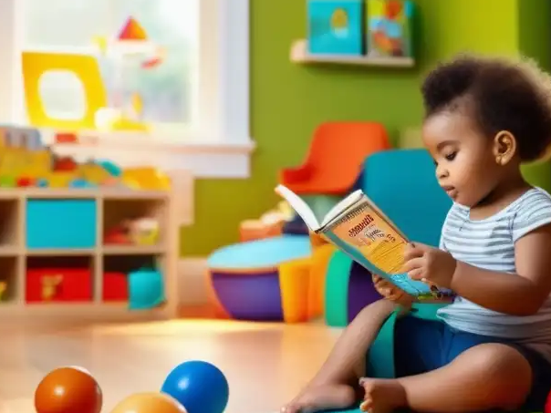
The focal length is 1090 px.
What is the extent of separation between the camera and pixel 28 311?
3.60 meters

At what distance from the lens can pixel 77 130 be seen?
4119 millimetres

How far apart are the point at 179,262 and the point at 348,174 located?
756 millimetres

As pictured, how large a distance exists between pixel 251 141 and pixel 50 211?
1043mm

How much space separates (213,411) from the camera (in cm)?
172

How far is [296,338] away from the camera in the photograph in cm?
296

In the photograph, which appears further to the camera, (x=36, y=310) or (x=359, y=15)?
(x=359, y=15)

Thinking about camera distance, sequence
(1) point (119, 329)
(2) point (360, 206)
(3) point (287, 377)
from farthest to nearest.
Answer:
(1) point (119, 329) → (3) point (287, 377) → (2) point (360, 206)

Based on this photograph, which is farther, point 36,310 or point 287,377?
point 36,310

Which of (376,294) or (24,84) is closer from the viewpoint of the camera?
(376,294)

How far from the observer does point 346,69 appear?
462cm

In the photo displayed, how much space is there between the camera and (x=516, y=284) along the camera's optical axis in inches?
61.9

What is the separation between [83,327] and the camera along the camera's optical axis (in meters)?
3.38

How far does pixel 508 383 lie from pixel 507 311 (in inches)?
4.8

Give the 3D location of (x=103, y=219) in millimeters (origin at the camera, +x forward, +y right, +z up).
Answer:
(4060, -637, -48)

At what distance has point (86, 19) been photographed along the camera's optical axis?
428cm

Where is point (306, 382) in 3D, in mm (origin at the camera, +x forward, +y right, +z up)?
(2154, 63, -350)

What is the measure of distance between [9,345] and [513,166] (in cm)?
166

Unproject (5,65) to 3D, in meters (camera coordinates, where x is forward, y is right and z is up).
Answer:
(4.10, -1.00, 0.53)

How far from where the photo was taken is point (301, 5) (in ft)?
14.9

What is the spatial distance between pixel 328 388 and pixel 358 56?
2.91m

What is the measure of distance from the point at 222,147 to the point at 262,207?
12.1 inches

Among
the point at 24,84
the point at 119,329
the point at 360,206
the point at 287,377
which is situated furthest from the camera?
the point at 24,84
